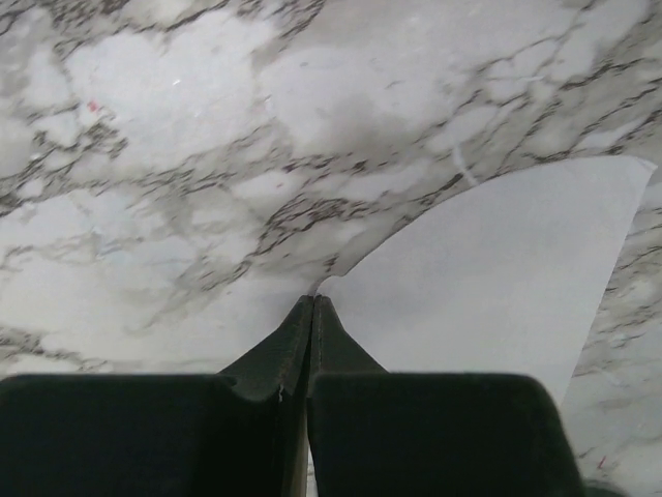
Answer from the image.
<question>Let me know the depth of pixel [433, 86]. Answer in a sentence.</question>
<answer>Pixel [433, 86] sits 12.7 cm from the camera.</answer>
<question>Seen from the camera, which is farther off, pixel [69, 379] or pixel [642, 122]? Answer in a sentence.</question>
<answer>Out of pixel [69, 379] and pixel [642, 122], the one further from the camera is pixel [642, 122].</answer>
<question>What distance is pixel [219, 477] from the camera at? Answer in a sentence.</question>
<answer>The camera depth at pixel [219, 477] is 3.9 cm.</answer>
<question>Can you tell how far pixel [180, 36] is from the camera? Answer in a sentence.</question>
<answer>The distance between the lens and pixel [180, 36] is 12.1 cm.</answer>
